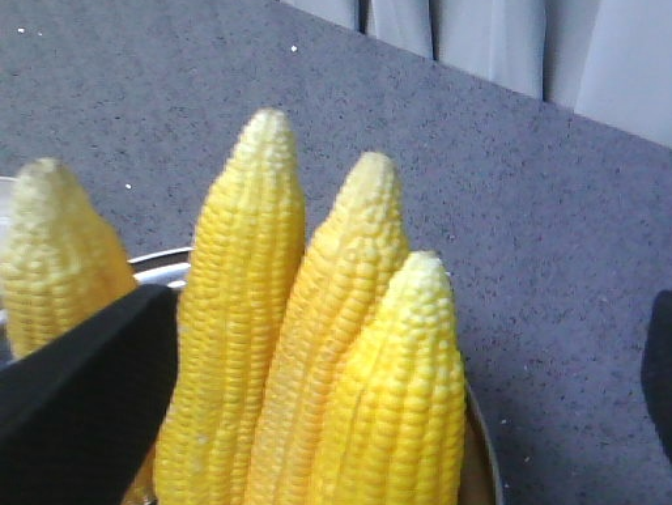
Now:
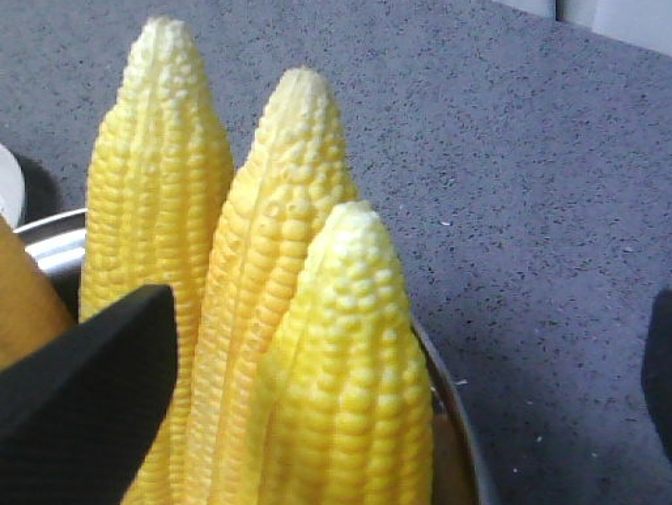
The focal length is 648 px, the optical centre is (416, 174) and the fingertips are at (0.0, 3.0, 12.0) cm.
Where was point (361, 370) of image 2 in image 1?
[424, 367]
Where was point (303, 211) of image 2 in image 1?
[373, 256]
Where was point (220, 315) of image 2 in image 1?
[301, 334]
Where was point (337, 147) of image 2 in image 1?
[398, 211]
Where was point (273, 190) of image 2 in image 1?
[351, 240]
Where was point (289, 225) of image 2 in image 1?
[362, 267]
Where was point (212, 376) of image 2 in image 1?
[290, 382]
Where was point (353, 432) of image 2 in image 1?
[417, 410]
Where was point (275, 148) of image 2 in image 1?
[354, 210]
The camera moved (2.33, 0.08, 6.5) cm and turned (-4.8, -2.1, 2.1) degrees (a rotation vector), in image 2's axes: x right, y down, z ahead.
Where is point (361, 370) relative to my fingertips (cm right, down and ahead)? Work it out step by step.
Same point in image 1: (424, 367)
Lens distortion: small
Corrected for the turn = (424, 367) rotated by (4.8, 2.1, -2.1) degrees = (453, 309)
Parallax in x = 453 - 361 = 92 px
Pixels from centre = 453 - 416 = 37 px
Depth = (focal length * move right - pixels from centre * move ahead) / parallax = (648 * 2.33 - 37 * 6.5) / 92 = (1509.84 - 240.5) / 92 = 1269.34 / 92 = 13.8 cm
Right of the camera = (x - centre x) * depth / focal length = (361 - 416) * 13.8 / 648 = -1.2 cm
Down from the camera = (y - centre y) * depth / focal length = (370 - 174) * 13.8 / 648 = 4.2 cm
Offset = (right, down, depth) - fingertips = (-1.2, 4.2, 13.8) - (0.0, 3.0, 12.0) = (-1.2, 1.2, 1.8) cm
Between the fingers? maybe
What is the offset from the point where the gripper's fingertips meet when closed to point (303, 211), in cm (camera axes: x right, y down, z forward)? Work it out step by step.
Same point in image 1: (373, 256)
Lens distortion: small
Corrected for the turn = (373, 256) rotated by (4.8, 2.1, -2.1) degrees = (399, 202)
Parallax in x = 399 - 303 = 96 px
Pixels from centre = 399 - 416 = -17 px
Depth = (focal length * move right - pixels from centre * move ahead) / parallax = (648 * 2.33 - (-17) * 6.5) / 96 = (1509.84 - (-110.5)) / 96 = 1620.34 / 96 = 16.9 cm
Right of the camera = (x - centre x) * depth / focal length = (303 - 416) * 16.9 / 648 = -2.9 cm
Down from the camera = (y - centre y) * depth / focal length = (211 - 174) * 16.9 / 648 = 1.0 cm
Offset = (right, down, depth) - fingertips = (-2.9, 1.0, 16.9) - (0.0, 3.0, 12.0) = (-2.9, -2.0, 4.9) cm
Between the fingers? no
